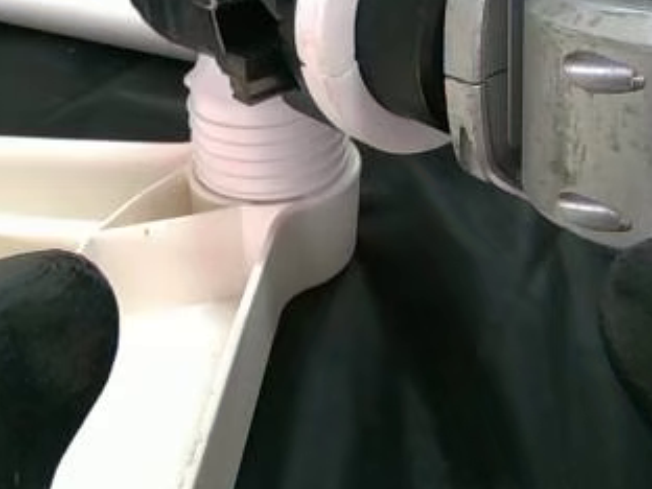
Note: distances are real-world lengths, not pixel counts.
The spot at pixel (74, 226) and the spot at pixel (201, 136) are 2.3 in apart.
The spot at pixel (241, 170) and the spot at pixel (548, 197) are 4.7 in apart.
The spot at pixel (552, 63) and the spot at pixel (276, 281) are 5.0 in apart.
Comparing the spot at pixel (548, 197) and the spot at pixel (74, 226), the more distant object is the spot at pixel (74, 226).
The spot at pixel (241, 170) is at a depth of 9.8 in.
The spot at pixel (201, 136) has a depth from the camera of 9.9 in.
